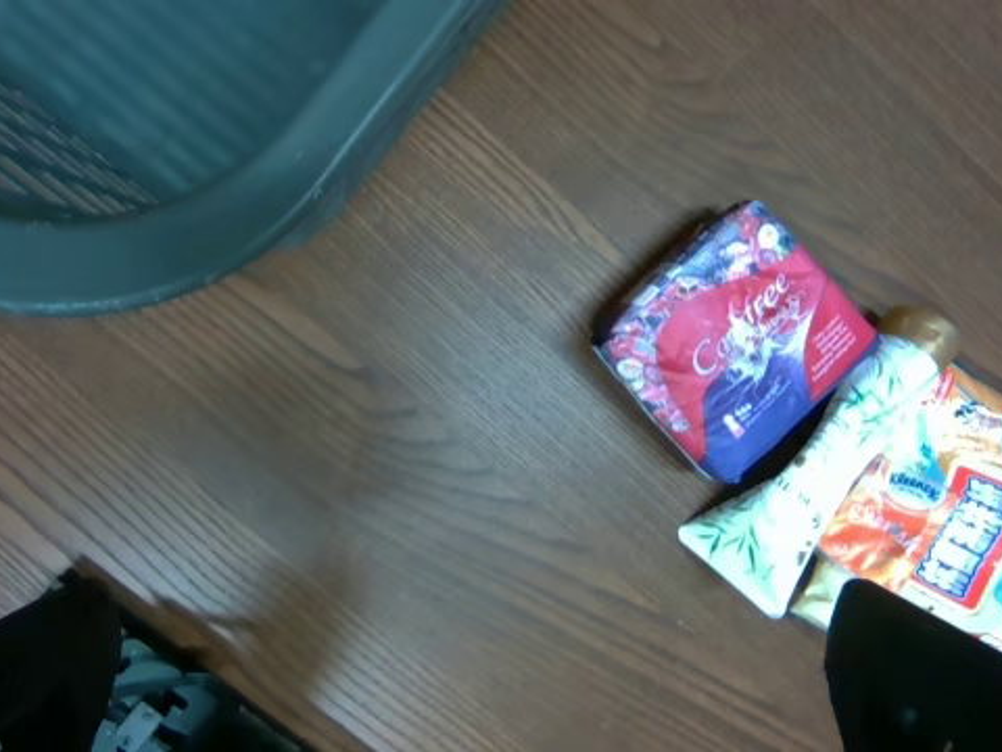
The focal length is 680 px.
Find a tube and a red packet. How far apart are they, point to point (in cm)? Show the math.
Tube: pixel (827, 491), depth ≈ 40.6 cm
Red packet: pixel (742, 343), depth ≈ 38.3 cm
Difference in the image plane ≈ 10.7 cm
Depth difference = 40.6 - 38.3 = 2.3 cm
Total distance = √(difference in the image plane² + depth difference²) = √(10.7² + 2.3²) = 10.9 cm
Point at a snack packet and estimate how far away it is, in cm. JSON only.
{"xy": [950, 521], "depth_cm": 42.6}
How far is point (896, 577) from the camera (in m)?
0.421
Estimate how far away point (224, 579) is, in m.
0.414
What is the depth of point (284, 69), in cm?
38.4
